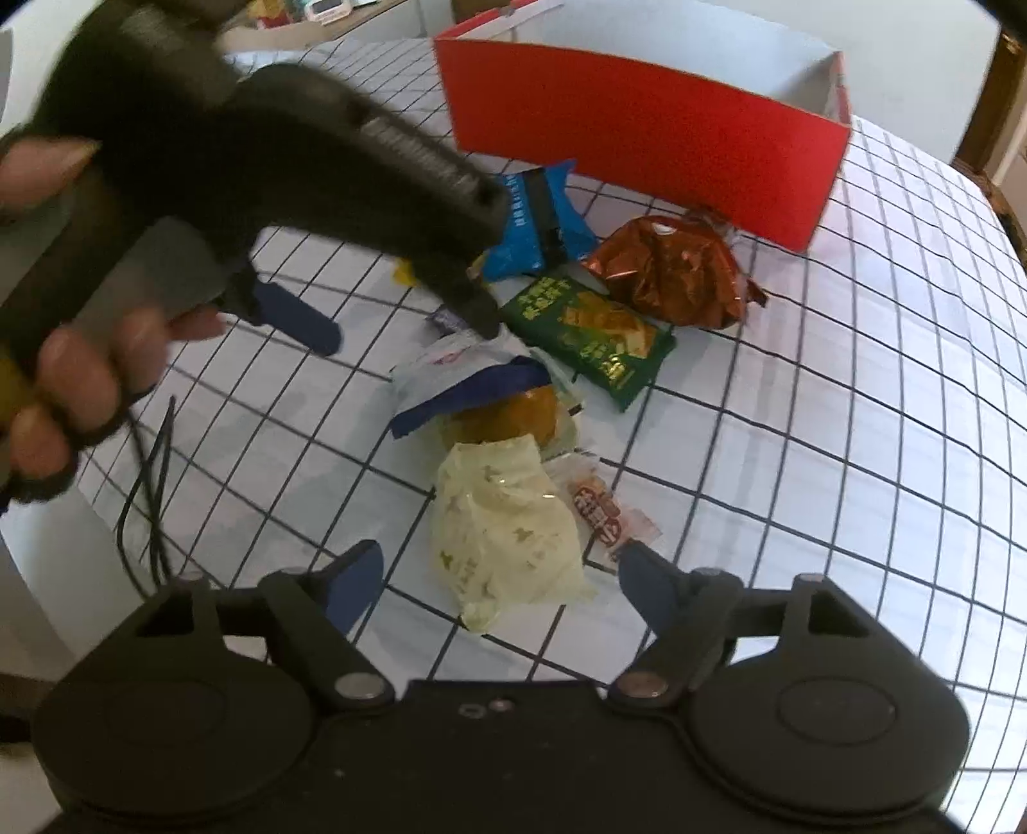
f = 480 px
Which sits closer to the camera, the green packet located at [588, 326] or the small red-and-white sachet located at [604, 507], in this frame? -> small red-and-white sachet
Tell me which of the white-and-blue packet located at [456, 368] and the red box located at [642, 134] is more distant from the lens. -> red box
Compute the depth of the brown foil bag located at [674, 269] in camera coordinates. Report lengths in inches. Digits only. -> 8.2
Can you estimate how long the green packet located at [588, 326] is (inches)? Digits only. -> 3.3
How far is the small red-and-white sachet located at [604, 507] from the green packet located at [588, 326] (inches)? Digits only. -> 3.7
